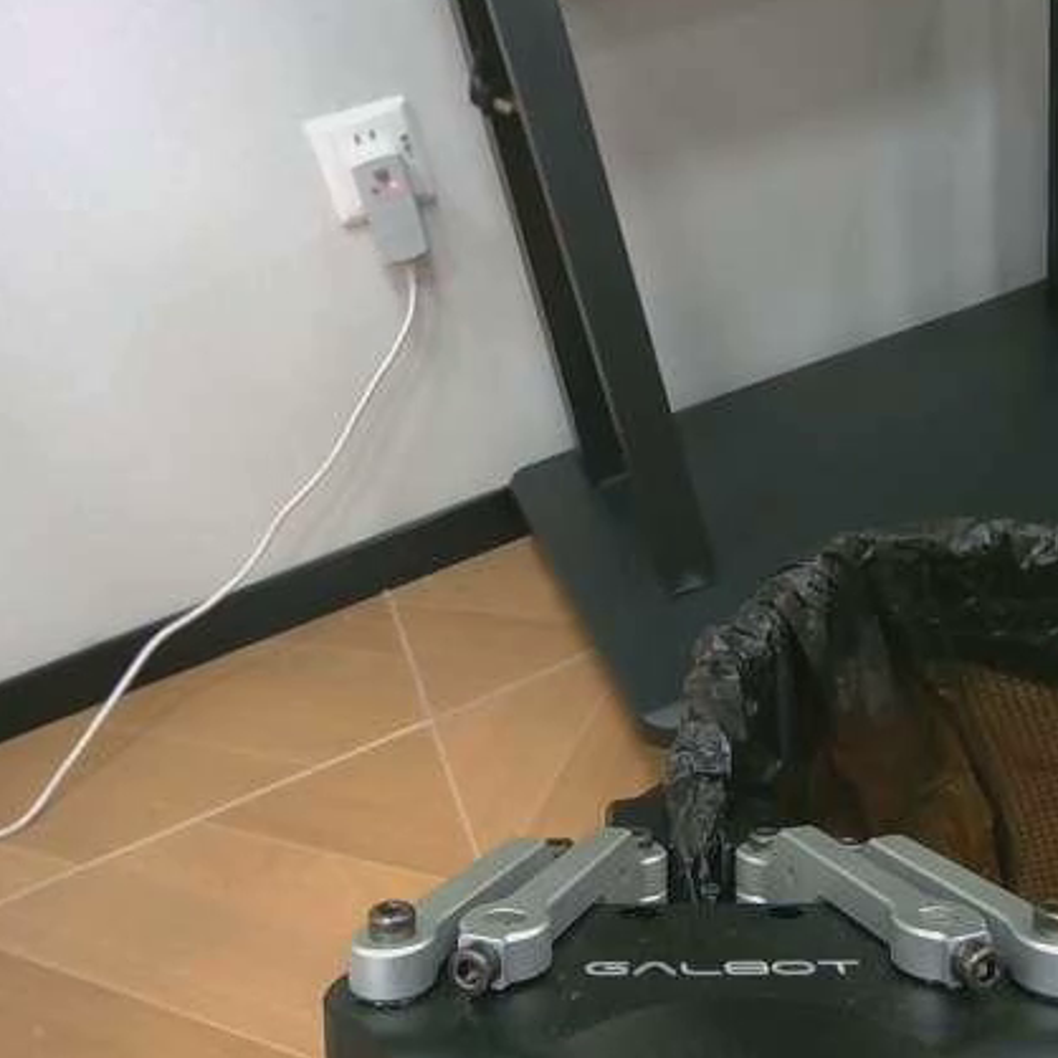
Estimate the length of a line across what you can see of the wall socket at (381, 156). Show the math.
Physical span: about 8.2 cm
Edges: (324, 174), (418, 145)
Span in pixels = sqrt((418 - 324)^2 + (174 - 145)^2) = 98 px
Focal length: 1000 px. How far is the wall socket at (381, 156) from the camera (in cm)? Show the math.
Distance = focal length * physical span / span in pixels = 1000 * 8.2 / 98 = 83.7 cm
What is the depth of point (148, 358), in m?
0.853
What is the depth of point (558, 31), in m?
0.608
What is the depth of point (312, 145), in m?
0.818
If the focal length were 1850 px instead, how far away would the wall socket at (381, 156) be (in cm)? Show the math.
Distance = focal length * physical span / span in pixels = 1850 * 8.2 / 98 = 154.8 cm
